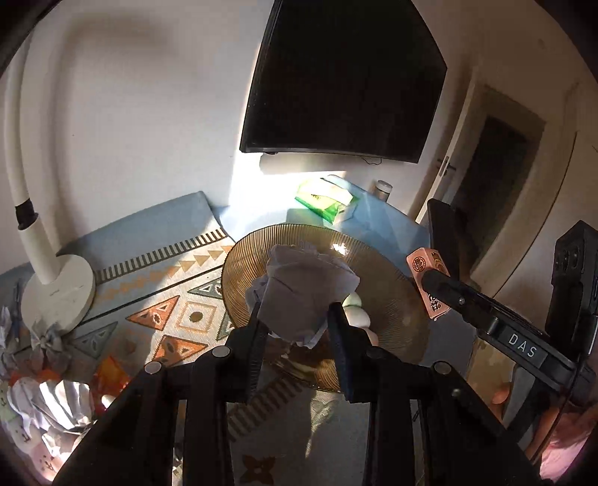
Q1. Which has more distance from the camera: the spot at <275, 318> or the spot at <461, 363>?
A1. the spot at <461, 363>

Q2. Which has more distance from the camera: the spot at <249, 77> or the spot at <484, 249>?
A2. the spot at <484, 249>

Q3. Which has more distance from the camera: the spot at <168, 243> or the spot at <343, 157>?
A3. the spot at <343, 157>

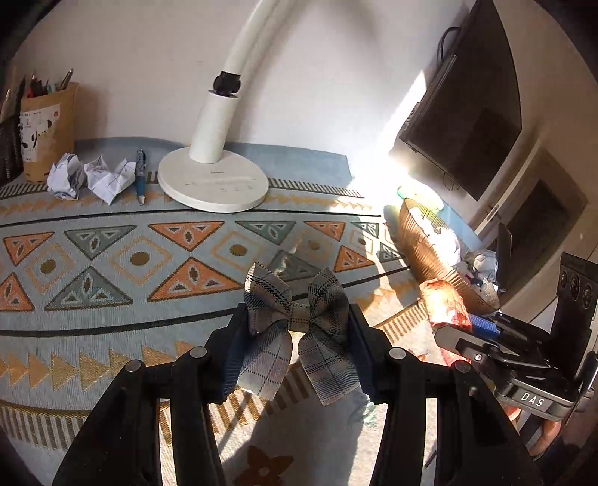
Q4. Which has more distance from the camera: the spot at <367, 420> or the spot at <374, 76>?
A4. the spot at <374, 76>

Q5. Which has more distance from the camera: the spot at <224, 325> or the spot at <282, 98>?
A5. the spot at <282, 98>

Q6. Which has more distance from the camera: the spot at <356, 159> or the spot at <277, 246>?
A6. the spot at <356, 159>

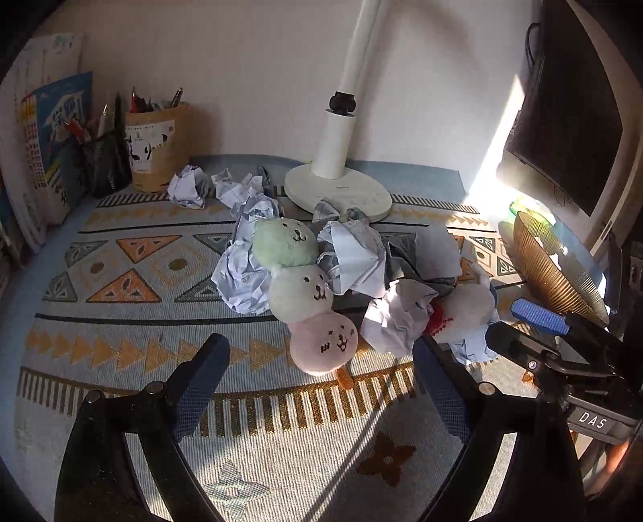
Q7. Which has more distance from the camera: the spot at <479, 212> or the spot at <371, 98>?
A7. the spot at <479, 212>

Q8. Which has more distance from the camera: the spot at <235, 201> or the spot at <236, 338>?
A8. the spot at <235, 201>

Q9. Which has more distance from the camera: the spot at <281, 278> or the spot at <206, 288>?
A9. the spot at <206, 288>

